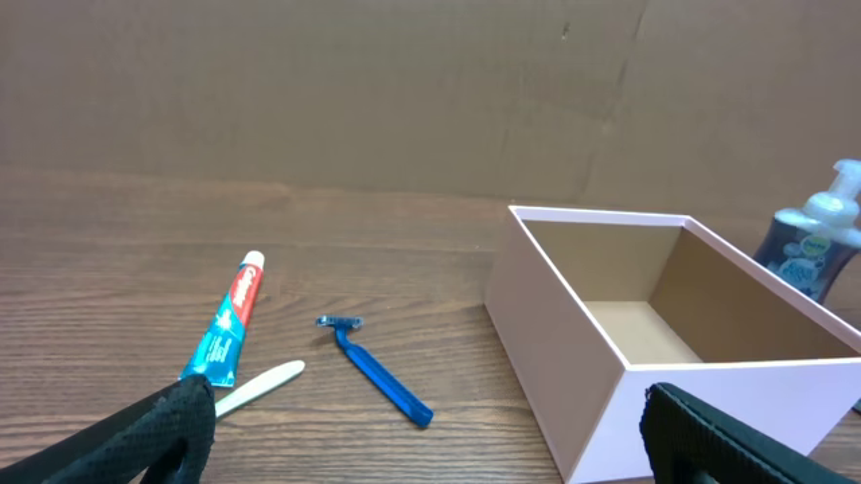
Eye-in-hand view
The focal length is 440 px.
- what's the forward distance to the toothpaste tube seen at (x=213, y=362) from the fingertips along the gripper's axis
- 0.158 m from the fingertips.
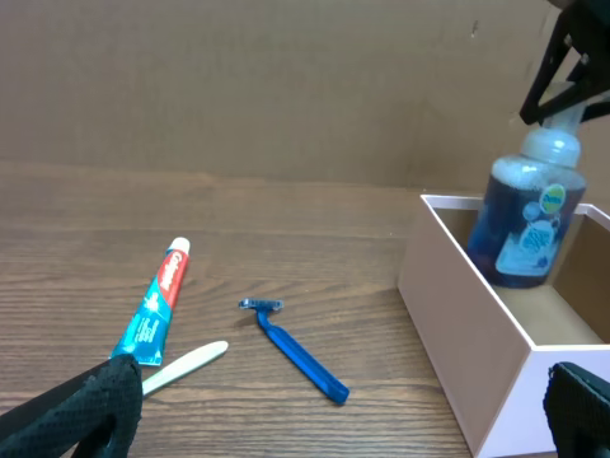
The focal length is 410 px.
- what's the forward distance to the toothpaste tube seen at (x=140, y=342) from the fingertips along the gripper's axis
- 0.157 m from the fingertips.
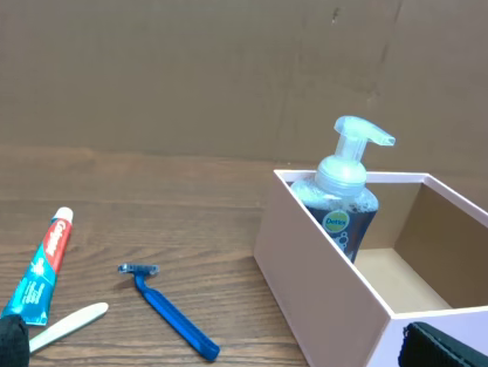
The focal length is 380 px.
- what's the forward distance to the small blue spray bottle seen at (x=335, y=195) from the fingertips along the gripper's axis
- 0.224 m from the fingertips.
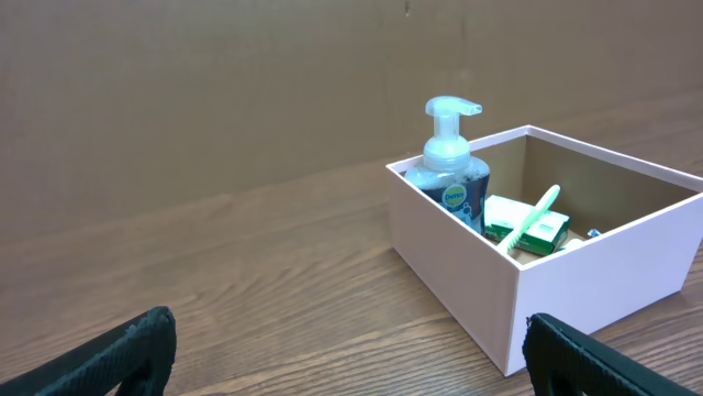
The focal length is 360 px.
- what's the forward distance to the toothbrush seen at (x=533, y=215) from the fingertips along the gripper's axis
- 0.254 m from the fingertips.
